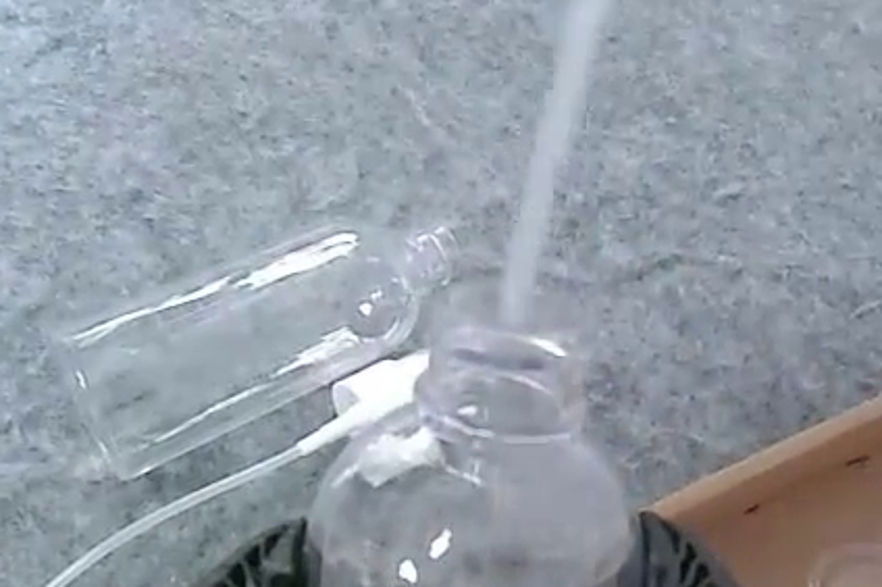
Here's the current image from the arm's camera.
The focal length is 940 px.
In the real world, the longest dimension of the bottle at (x=169, y=369) is about 0.120 meters.
The bottle at (x=169, y=369) sits 0.274 meters from the camera.
